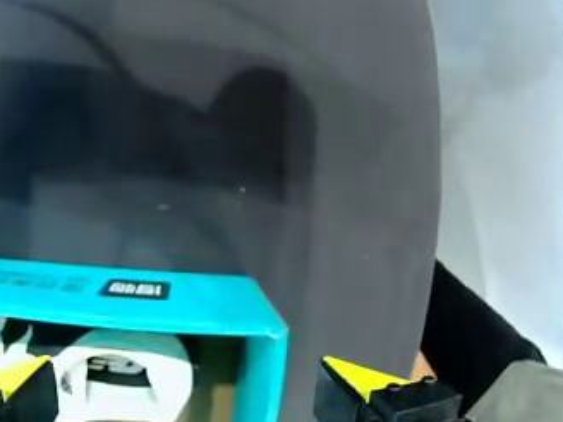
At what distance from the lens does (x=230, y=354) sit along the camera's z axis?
36.6 cm

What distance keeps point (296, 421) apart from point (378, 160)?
1.062 feet

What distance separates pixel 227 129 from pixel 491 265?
84.9 cm

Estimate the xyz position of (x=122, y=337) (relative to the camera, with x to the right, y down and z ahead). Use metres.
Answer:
(-0.127, 0.105, 0.265)

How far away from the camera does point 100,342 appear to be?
25.1 cm

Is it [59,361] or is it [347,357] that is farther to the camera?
[347,357]

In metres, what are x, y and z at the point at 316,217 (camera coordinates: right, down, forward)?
(0.038, 0.006, 0.385)

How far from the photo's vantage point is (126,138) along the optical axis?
33.0 centimetres

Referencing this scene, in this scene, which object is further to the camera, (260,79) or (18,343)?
(260,79)

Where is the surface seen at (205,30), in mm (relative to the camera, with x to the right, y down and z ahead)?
(-70, -191, 343)

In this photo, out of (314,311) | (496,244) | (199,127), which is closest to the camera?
(199,127)

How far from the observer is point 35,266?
29.2 cm

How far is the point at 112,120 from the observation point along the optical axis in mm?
325

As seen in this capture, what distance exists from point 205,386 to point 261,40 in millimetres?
381

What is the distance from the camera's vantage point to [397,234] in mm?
413

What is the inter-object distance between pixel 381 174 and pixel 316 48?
0.155 metres

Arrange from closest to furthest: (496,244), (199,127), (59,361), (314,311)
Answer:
(59,361), (199,127), (314,311), (496,244)

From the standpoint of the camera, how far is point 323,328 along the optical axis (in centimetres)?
39.7

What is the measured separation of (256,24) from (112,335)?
339mm

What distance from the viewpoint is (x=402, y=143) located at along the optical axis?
0.408 meters

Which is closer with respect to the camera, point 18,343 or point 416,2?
point 18,343

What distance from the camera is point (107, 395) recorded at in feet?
0.886

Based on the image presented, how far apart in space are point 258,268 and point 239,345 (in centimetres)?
8.6
